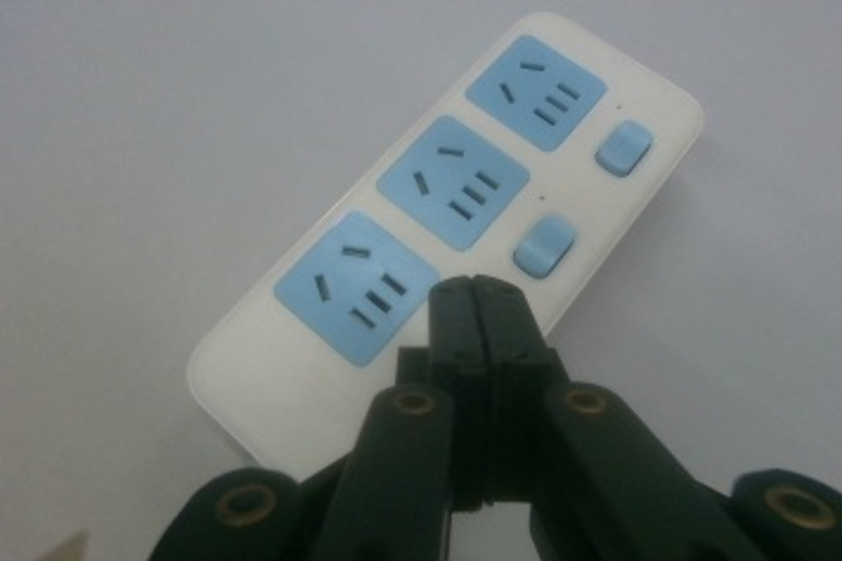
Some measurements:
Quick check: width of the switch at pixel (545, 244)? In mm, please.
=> 12 millimeters
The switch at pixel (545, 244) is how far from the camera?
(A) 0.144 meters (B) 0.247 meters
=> (A) 0.144 meters
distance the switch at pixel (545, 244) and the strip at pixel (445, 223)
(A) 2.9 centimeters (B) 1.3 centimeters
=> (A) 2.9 centimeters
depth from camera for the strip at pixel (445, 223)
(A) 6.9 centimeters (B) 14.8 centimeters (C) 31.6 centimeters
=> (B) 14.8 centimeters
